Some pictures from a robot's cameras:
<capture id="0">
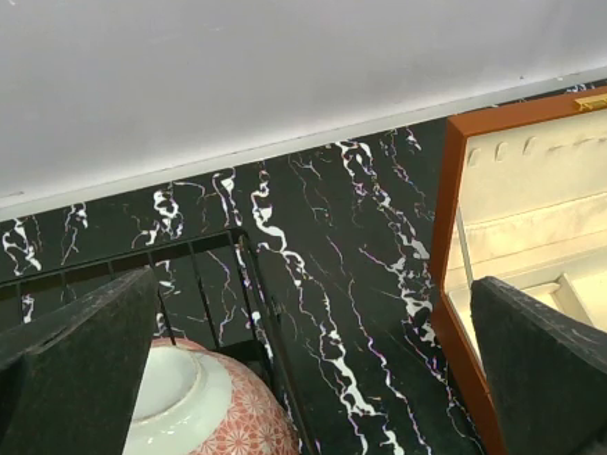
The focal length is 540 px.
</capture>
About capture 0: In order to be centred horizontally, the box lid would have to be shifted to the left.
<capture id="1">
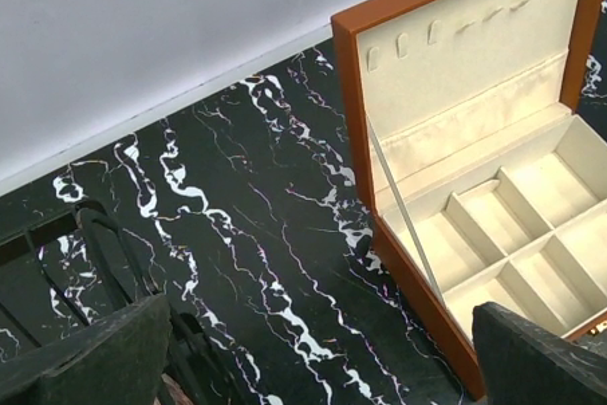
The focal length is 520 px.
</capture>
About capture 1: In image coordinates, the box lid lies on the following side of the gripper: right.
